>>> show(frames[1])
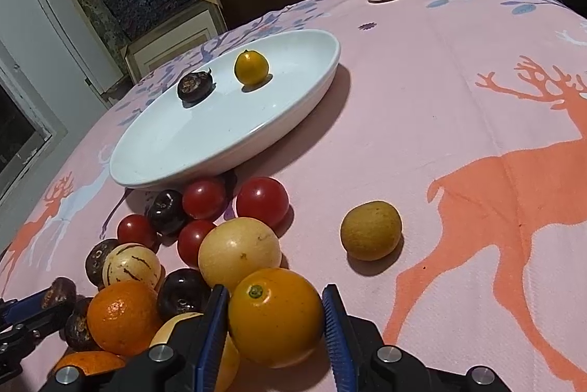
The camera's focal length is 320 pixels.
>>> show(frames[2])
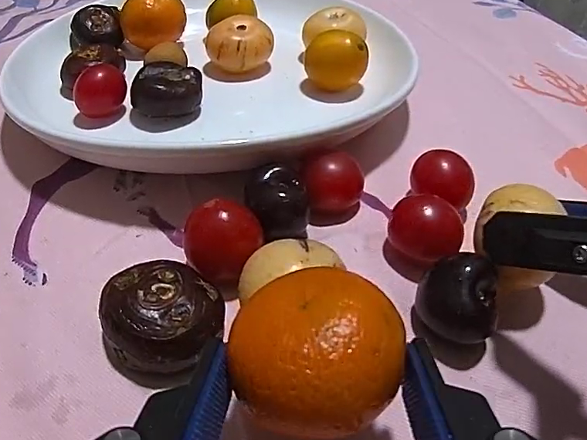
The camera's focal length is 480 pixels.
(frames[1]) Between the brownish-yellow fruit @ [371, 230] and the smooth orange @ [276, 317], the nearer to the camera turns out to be the smooth orange.
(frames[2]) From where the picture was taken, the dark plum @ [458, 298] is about 15.6 cm away.
